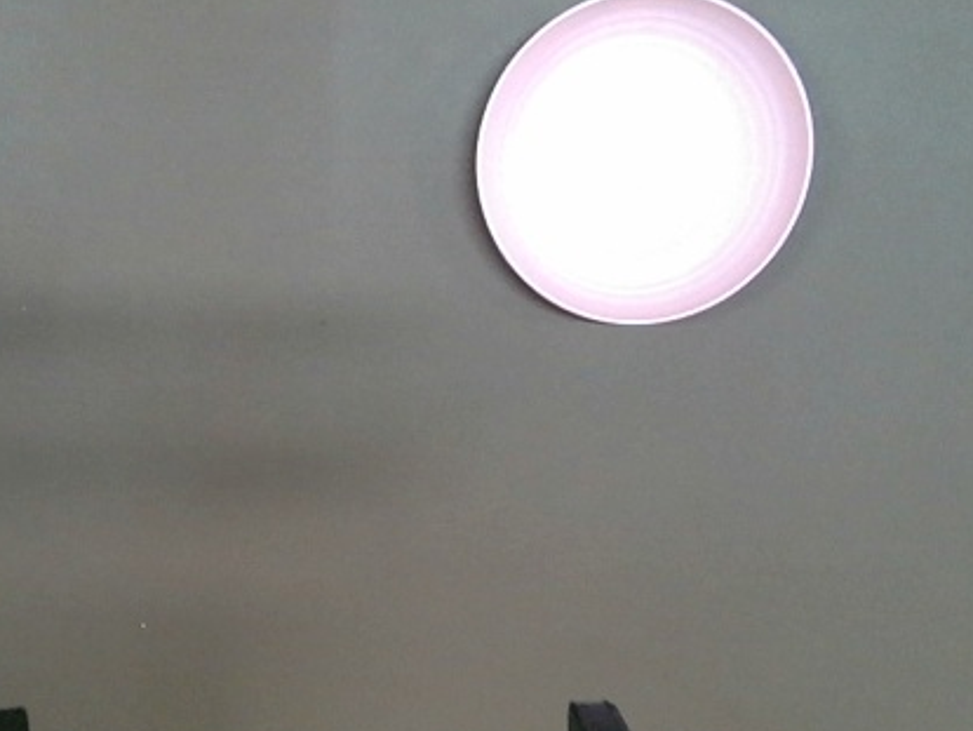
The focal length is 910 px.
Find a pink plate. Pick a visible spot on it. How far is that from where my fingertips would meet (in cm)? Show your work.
Where the fingertips would meet: pixel (300, 720), depth ≈ 16.4 cm
Pink plate: pixel (642, 156), depth ≈ 55.3 cm
Ahead = object depth - fingertip depth = 55.3 - 16.4 = 38.9 cm
Right of the fingertips ≈ 18.3 cm
Down from the fingertips ≈ -20.2 cm
Straight-line distance = √(ahead² + right² + down²) = √(38.9² + 18.3² + (-20.2)²) = 47.5 cm
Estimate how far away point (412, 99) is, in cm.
56.9
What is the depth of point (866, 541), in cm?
60.1
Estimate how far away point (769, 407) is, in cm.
58.8
